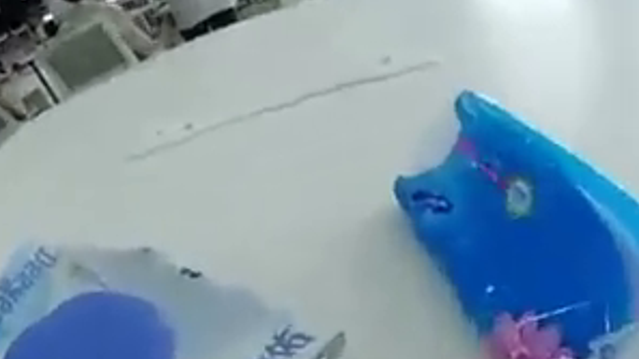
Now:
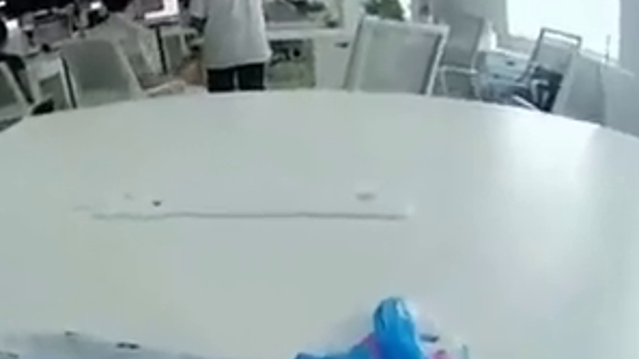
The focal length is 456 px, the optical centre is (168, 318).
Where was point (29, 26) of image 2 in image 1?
out of view
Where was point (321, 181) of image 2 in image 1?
[337, 62]
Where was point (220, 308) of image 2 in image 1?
[294, 181]
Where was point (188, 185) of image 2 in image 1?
[211, 106]
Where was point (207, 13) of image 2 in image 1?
out of view
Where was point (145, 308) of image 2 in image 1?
[217, 208]
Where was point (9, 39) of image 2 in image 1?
out of view
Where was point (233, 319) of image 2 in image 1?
[312, 185]
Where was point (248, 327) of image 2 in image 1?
[331, 186]
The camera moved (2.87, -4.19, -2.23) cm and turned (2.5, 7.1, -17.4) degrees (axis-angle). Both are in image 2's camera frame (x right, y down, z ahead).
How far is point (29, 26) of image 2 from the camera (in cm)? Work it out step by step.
In image 1: out of view, so can't triangulate
Depth by eye ≈ 289.3 cm
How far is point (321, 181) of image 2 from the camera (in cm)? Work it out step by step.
In image 1: (337, 62)
Lens distortion: too large to triangulate
Depth by eye ≈ 41.9 cm
